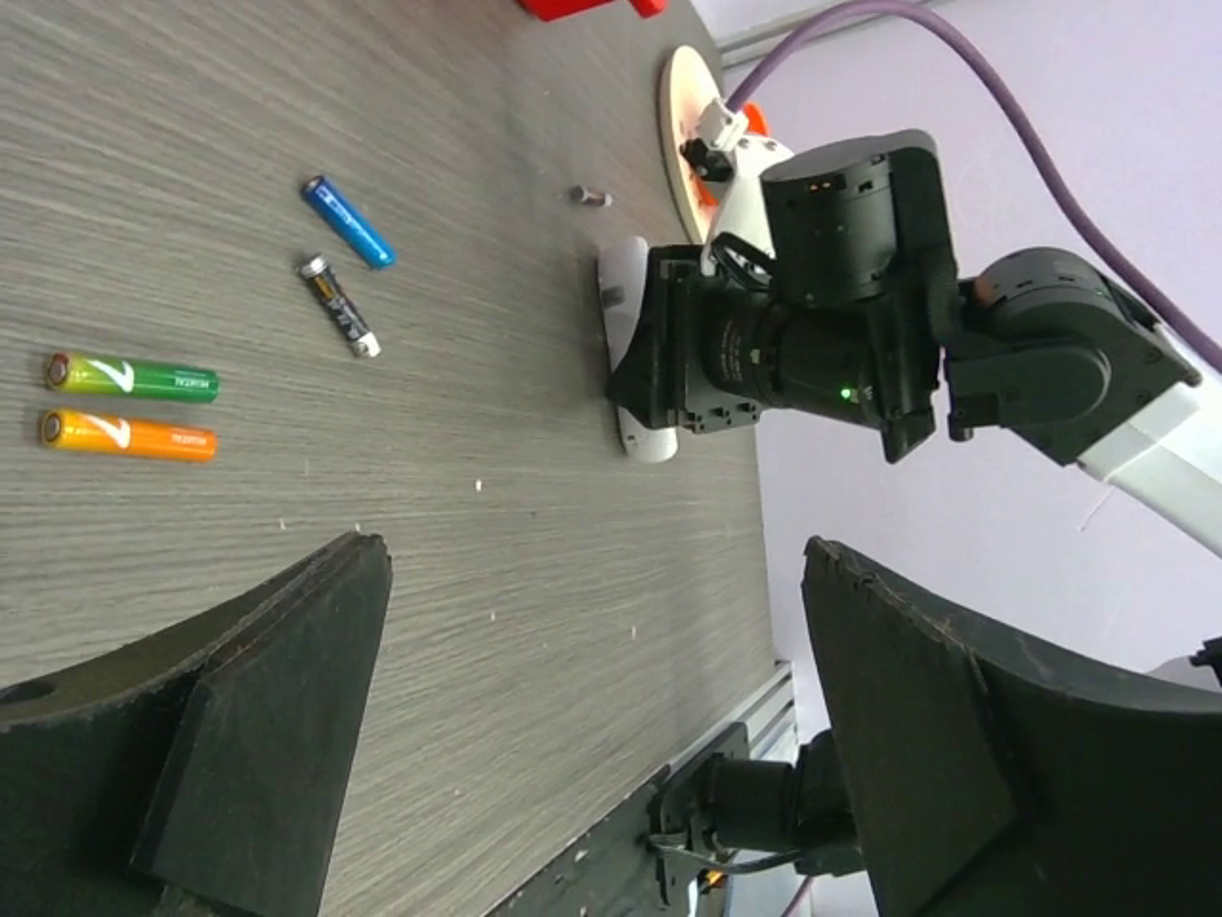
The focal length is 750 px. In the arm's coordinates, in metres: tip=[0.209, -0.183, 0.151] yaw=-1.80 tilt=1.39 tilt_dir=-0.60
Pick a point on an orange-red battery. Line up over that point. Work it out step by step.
Orange-red battery: pixel (65, 428)
Where the gripper would land: (153, 590)
Gap right in the picture ≈ -0.035 m
Gap up in the picture ≈ 0.036 m
Picture right, in the arm's axes = (cos(yaw), sin(yaw)) = (cos(-1.80), sin(-1.80)) = (-0.227, -0.974)
Picture up, in the arm's axes = (-sin(yaw), cos(yaw)) = (0.974, -0.227)
Move = gap right × picture right + gap up × picture up = -0.035 × (-0.227, -0.974) + 0.036 × (0.974, -0.227) = (0.043, 0.026) m
Goal = tip + move = (0.209, -0.183) + (0.043, 0.026) = (0.252, -0.157) m
Length of the move = √(0.043² + 0.026²) = 0.050 m
Lined up already (within 0.02 m)? 0.050 ≥ 0.02, so no
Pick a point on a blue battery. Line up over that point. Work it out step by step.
Blue battery: pixel (319, 191)
Where the gripper would land: (153, 590)
Gap right in the picture ≈ 0.029 m
Gap up in the picture ≈ 0.145 m
Picture right, in the arm's axes = (cos(yaw), sin(yaw)) = (cos(-1.80), sin(-1.80)) = (-0.227, -0.974)
Picture up, in the arm's axes = (-sin(yaw), cos(yaw)) = (0.974, -0.227)
Move = gap right × picture right + gap up × picture up = 0.029 × (-0.227, -0.974) + 0.145 × (0.974, -0.227) = (0.135, -0.061) m
Goal = tip + move = (0.209, -0.183) + (0.135, -0.061) = (0.344, -0.244) m
Length of the move = √(0.135² + (-0.061)²) = 0.148 m
Lined up already (within 0.02 m)? 0.148 ≥ 0.02, so no
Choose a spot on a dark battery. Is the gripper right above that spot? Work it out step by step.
Dark battery: pixel (316, 272)
Where the gripper would land: (153, 590)
Gap right in the picture ≈ 0.033 m
Gap up in the picture ≈ 0.114 m
Picture right, in the arm's axes = (cos(yaw), sin(yaw)) = (cos(-1.80), sin(-1.80)) = (-0.227, -0.974)
Picture up, in the arm's axes = (-sin(yaw), cos(yaw)) = (0.974, -0.227)
Move = gap right × picture right + gap up × picture up = 0.033 × (-0.227, -0.974) + 0.114 × (0.974, -0.227) = (0.104, -0.058) m
Goal = tip + move = (0.209, -0.183) + (0.104, -0.058) = (0.313, -0.241) m
Length of the move = √(0.104² + (-0.058)²) = 0.119 m
Lined up (within 0.02 m)? 0.119 ≥ 0.02, so no
